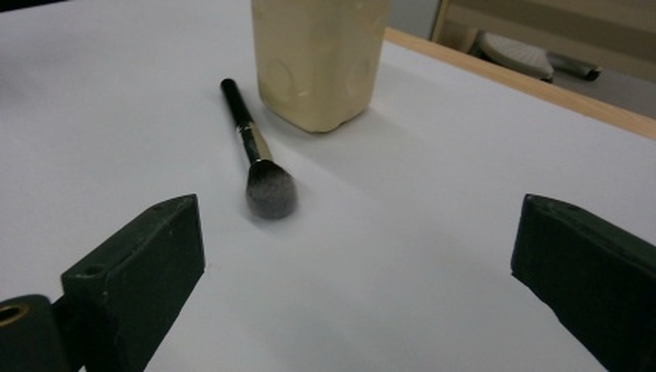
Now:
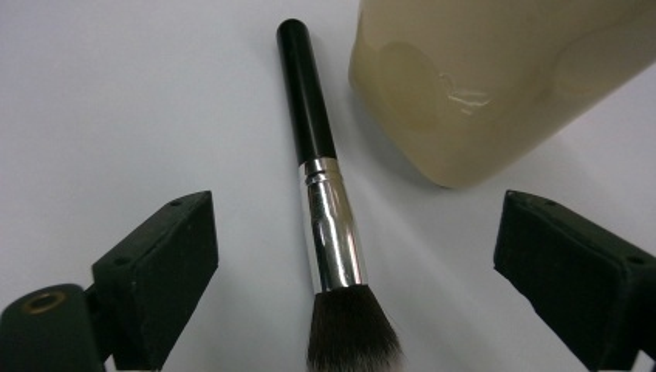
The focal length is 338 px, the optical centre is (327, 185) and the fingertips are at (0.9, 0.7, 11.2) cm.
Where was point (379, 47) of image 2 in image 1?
[265, 65]
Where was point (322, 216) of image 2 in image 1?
[249, 137]
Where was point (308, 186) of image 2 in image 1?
[241, 133]
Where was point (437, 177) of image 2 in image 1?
[311, 127]
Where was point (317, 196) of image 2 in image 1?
[245, 132]
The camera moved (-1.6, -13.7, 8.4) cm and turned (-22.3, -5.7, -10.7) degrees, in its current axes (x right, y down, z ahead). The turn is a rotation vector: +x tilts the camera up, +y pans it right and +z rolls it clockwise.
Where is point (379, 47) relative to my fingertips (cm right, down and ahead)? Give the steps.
Same point in image 1: (265, 65)
Lens distortion: small
Corrected for the turn = (265, 65) rotated by (22.3, 5.7, 10.7) degrees = (331, -124)
Parallax in y = -124 - 47 = -171 px
Pixels from centre = -124 - 185 = -309 px
Depth = (focal length × move down - pixels from centre × move ahead) / parallax = (338 × (-13.7) - (-309) × 8.4) / (-171) = (-4630.6 - (-2595.6)) / (-171) = -2035 / (-171) = 11.9 cm
Right of the camera = (x - centre x) × depth / focal length = (379 - 327) × 11.9 / 338 = 1.8 cm
Down from the camera = (y - centre y) × depth / focal length = (47 - 185) × 11.9 / 338 = -4.9 cm
From the fingertips = (right, down, depth) - fingertips = (1.8, -4.9, 11.9) - (0.9, 0.7, 11.2) = (0.9, -5.6, 0.7) cm
If I closed now, would that point be between the fingertips? no
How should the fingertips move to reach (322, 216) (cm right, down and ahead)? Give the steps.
Same point in image 1: (249, 137)
Lens distortion: small
Corrected for the turn = (249, 137) rotated by (22.3, 5.7, 10.7) degrees = (300, -23)
Parallax in y = -23 - 216 = -239 px
Pixels from centre = -23 - 185 = -208 px
Depth = (focal length × move down - pixels from centre × move ahead) / parallax = (338 × (-13.7) - (-208) × 8.4) / (-239) = (-4630.6 - (-1747.2)) / (-239) = -2883.4 / (-239) = 12.1 cm
Right of the camera = (x - centre x) × depth / focal length = (322 - 327) × 12.1 / 338 = -0.2 cm
Down from the camera = (y - centre y) × depth / focal length = (216 - 185) × 12.1 / 338 = 1.1 cm
From the fingertips = (right, down, depth) - fingertips = (-0.2, 1.1, 12.1) - (0.9, 0.7, 11.2) = (-1.1, 0.4, 0.9) cm
If I closed now, would that point be between the fingertips? maybe
